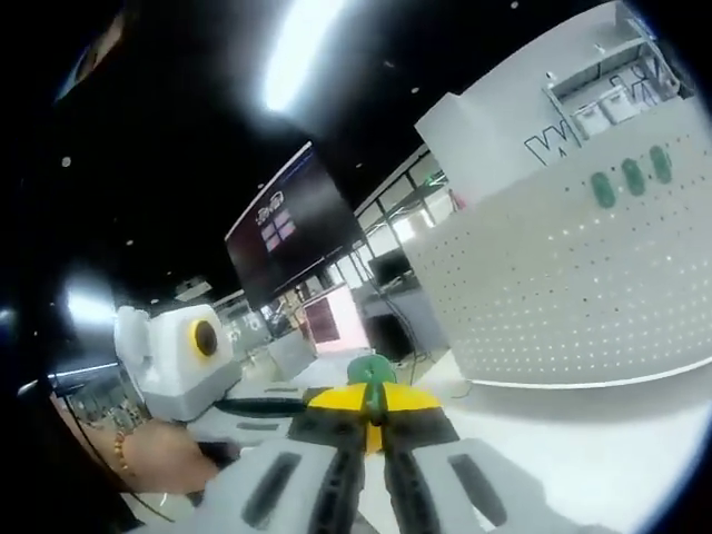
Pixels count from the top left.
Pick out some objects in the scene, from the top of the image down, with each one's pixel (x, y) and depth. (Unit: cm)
- large black television: [299, 220]; 66.8 cm
- black computer monitor: [389, 266]; 315.8 cm

